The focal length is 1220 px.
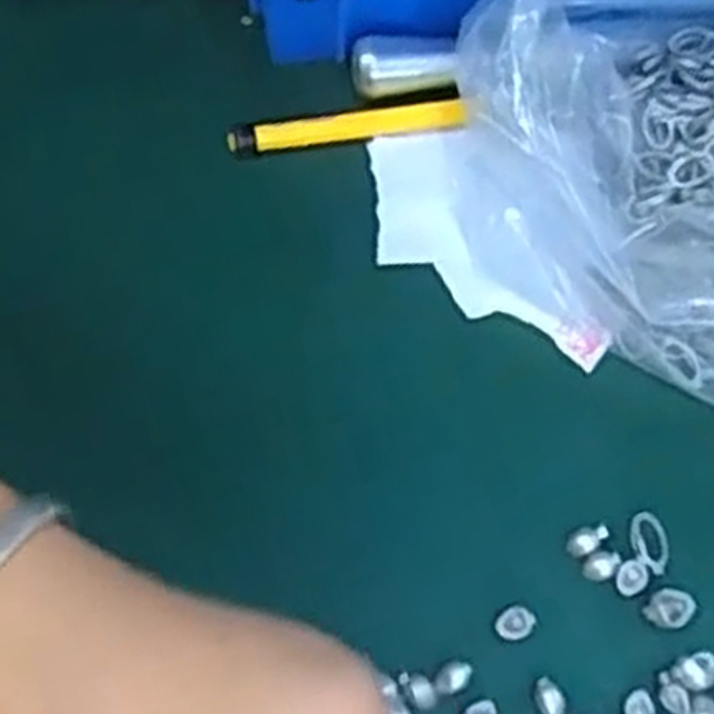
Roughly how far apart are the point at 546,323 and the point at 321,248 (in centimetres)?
7.6

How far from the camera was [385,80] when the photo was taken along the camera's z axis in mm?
410

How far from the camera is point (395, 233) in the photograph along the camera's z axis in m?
0.399

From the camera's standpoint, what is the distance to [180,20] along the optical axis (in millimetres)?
442

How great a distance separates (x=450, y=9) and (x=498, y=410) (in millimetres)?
137

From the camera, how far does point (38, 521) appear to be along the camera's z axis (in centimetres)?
25.9

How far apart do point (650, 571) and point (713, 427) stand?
51 millimetres

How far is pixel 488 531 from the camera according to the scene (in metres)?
0.355

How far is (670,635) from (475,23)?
0.193 m

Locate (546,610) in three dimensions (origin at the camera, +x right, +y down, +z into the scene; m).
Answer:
(0.052, 0.068, 0.344)

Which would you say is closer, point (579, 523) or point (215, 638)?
point (215, 638)

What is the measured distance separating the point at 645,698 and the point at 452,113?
0.640 ft

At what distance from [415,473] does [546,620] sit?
0.181 ft

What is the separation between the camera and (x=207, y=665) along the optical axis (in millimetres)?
251

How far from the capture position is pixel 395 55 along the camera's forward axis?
41.0 centimetres

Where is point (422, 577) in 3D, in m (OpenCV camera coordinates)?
(0.018, 0.059, 0.347)

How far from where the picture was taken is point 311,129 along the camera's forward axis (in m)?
0.410

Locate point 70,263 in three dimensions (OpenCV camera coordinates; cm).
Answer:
(-9.3, -3.1, 40.3)

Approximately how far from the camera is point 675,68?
0.401 metres
